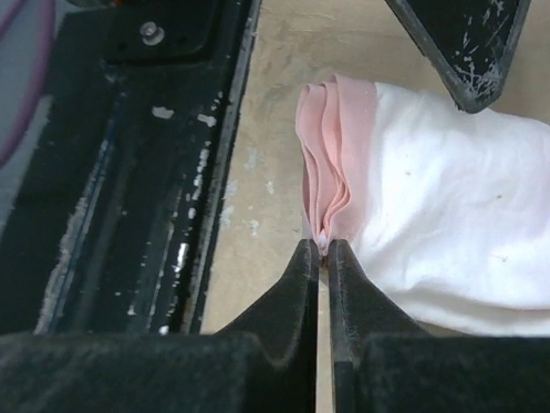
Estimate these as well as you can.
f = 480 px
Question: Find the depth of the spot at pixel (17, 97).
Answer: approx. 315 millimetres

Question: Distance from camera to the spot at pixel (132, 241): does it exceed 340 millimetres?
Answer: no

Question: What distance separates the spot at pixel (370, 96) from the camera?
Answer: approx. 169 millimetres

